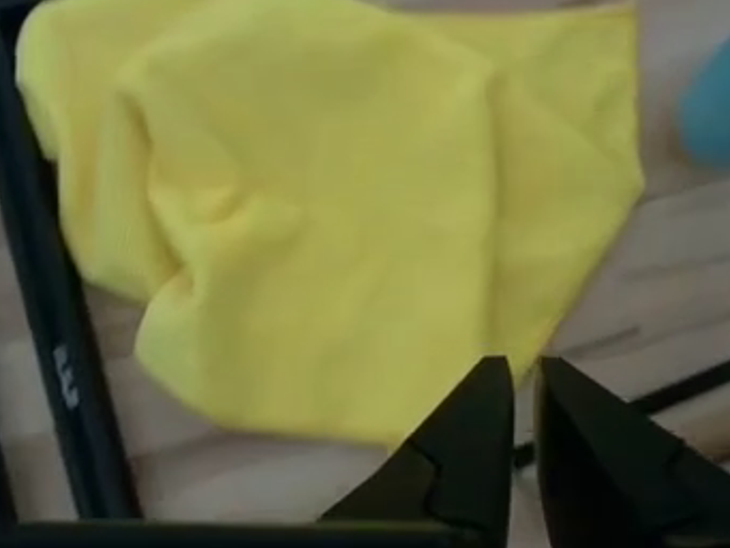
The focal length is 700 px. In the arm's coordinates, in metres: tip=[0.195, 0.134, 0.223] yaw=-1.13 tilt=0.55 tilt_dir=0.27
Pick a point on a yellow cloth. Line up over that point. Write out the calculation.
Yellow cloth: pixel (350, 170)
Spot straight below the gripper: (436, 409)
Error right in the image ≈ -0.045 m
Error up in the image ≈ 0.116 m
Image right, in the arm's axes = (cos(yaw), sin(yaw)) = (cos(-1.13), sin(-1.13)) = (0.427, -0.904)
Image up, in the arm's axes = (-sin(yaw), cos(yaw)) = (0.904, 0.427)
Move = error right · image right + error up · image up = -0.045 · (0.427, -0.904) + 0.116 · (0.904, 0.427) = (0.086, 0.090) m
Target = tip + move = (0.195, 0.134) + (0.086, 0.090) = (0.281, 0.224) m
Distance to move = √(0.086² + 0.090²) = 0.124 m
Lined up before moving (within 0.02 m)? 0.124 ≥ 0.02, so no
